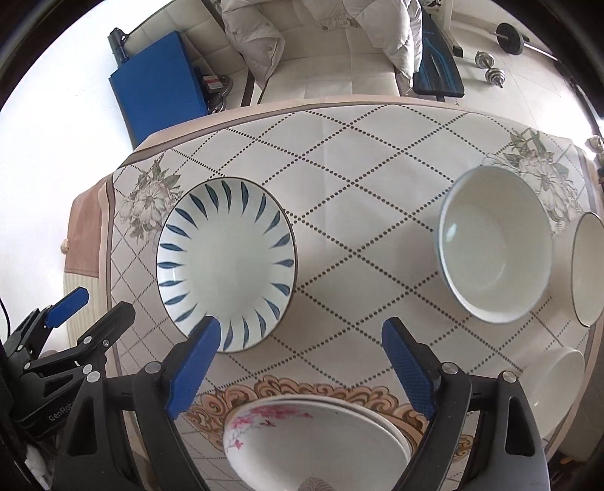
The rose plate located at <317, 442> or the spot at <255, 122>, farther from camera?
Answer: The spot at <255, 122>.
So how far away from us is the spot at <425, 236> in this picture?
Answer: 0.185 meters.
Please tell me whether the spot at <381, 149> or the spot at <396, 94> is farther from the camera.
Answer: The spot at <396, 94>.
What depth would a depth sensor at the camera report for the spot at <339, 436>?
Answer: 0.170 meters.
